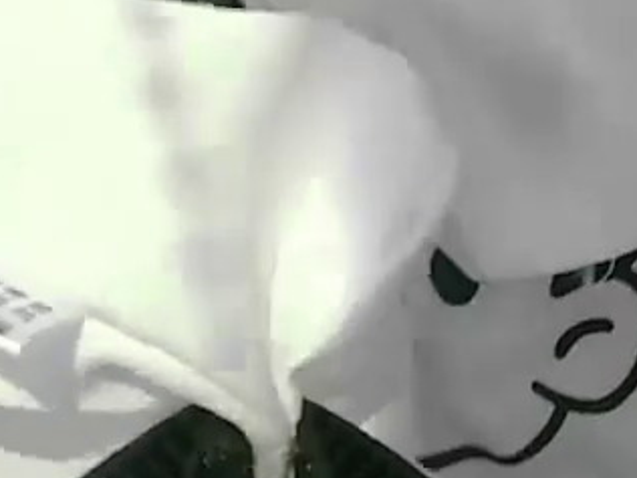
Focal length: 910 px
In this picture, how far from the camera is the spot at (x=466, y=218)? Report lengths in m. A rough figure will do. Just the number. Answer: 0.16
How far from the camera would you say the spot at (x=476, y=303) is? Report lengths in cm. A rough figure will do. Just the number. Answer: 16
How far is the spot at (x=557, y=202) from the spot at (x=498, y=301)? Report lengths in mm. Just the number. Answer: 20
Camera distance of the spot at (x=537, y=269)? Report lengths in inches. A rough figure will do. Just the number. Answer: 6
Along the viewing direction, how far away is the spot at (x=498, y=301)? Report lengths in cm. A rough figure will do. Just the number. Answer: 16
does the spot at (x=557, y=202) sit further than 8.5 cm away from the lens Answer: yes
